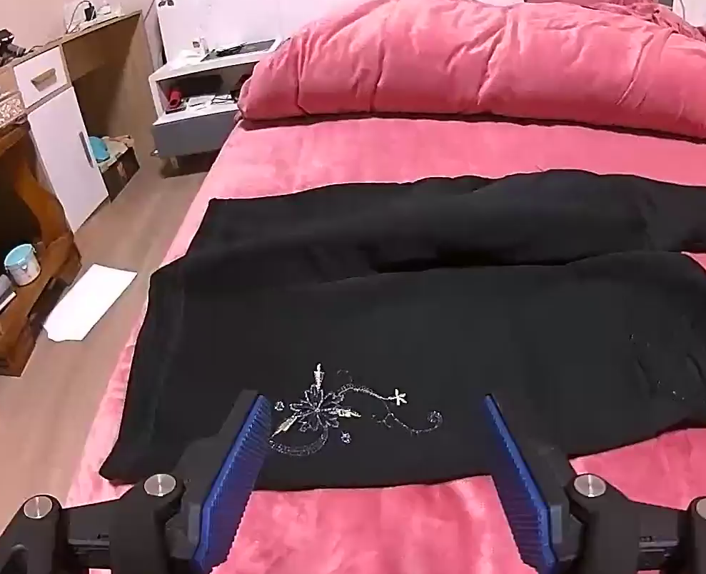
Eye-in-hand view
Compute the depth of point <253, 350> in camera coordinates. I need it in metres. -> 0.37m.
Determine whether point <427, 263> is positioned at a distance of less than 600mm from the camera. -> Yes.
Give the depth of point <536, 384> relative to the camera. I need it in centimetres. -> 32cm.
